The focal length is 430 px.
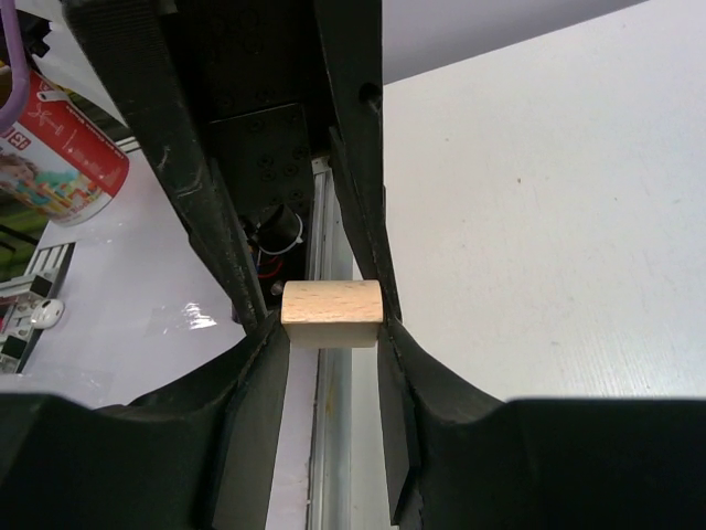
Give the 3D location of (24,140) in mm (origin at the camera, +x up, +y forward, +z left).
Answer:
(202, 661, 509)

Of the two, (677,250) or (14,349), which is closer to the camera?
(677,250)

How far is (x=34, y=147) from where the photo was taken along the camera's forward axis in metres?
0.673

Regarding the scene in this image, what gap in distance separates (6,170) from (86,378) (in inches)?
14.41

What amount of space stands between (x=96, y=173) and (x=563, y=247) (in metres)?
0.755

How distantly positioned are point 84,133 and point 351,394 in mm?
651

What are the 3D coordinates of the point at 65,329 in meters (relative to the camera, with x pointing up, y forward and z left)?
(-0.091, 0.668, 0.449)

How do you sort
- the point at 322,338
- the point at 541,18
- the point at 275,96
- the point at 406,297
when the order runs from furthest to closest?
the point at 541,18
the point at 406,297
the point at 275,96
the point at 322,338

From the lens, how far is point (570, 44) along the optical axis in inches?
22.62

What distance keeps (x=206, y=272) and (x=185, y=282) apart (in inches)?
1.43

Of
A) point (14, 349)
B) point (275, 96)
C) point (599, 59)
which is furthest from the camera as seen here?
point (14, 349)

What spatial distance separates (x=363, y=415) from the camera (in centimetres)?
43.0

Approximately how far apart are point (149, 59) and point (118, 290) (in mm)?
633

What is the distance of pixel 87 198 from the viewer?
2.505ft

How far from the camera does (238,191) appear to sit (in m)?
0.184

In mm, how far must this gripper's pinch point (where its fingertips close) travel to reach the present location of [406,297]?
336

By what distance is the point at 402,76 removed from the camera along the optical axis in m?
0.704

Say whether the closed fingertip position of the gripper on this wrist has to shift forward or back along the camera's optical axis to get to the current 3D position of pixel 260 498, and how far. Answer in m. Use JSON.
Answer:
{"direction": "back", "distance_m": 0.048}

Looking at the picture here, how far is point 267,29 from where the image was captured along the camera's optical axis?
0.455 feet

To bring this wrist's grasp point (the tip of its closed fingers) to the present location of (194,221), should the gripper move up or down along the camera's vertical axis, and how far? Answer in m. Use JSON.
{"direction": "up", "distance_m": 0.033}

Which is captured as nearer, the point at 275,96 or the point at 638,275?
the point at 275,96

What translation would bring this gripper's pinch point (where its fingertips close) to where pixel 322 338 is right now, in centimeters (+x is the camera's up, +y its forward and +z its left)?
(-0.4, -1.5, 0.3)

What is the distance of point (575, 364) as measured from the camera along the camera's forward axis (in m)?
0.383

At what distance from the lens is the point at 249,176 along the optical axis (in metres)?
0.180

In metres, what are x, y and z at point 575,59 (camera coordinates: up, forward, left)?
(0.278, 0.559, -0.291)

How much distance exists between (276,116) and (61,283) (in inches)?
29.38

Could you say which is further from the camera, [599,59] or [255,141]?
[599,59]
